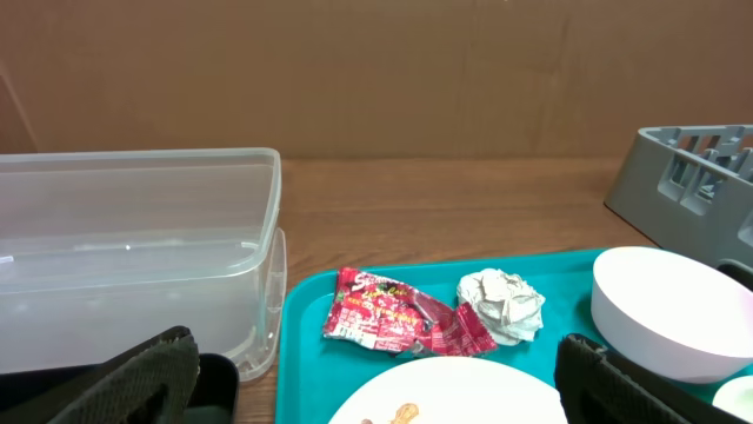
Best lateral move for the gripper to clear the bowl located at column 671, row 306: left.
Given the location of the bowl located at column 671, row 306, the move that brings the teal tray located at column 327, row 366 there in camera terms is 257 millimetres to the right, 44 millimetres up and 1 millimetre forward.
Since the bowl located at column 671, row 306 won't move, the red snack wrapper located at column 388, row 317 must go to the right in the image to meet it.
